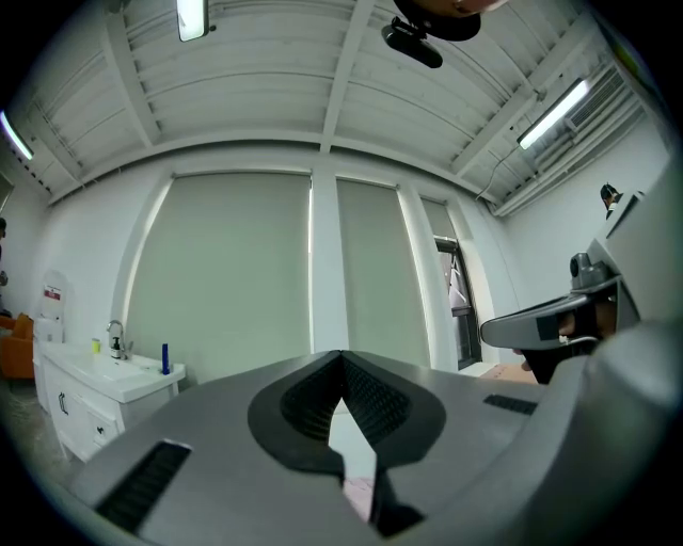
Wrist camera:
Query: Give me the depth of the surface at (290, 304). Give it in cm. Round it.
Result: ~109 cm.
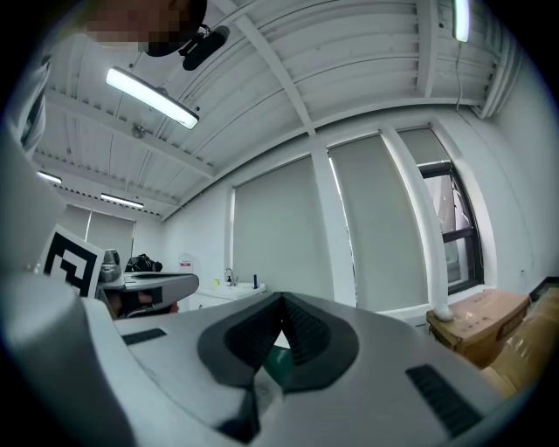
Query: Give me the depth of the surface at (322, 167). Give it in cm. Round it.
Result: ~150 cm.
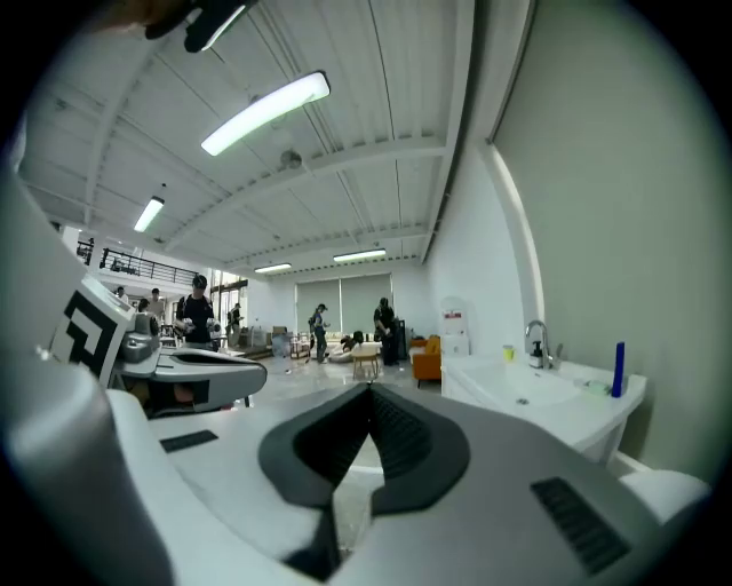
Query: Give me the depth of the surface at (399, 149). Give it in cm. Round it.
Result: ~140 cm.
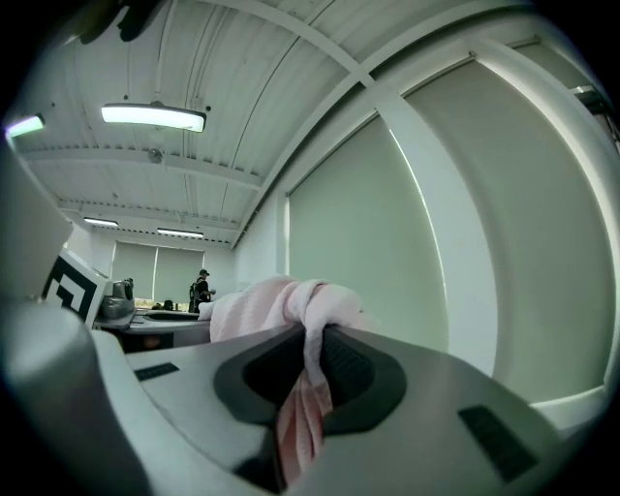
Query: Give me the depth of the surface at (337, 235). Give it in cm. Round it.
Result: ~122 cm.
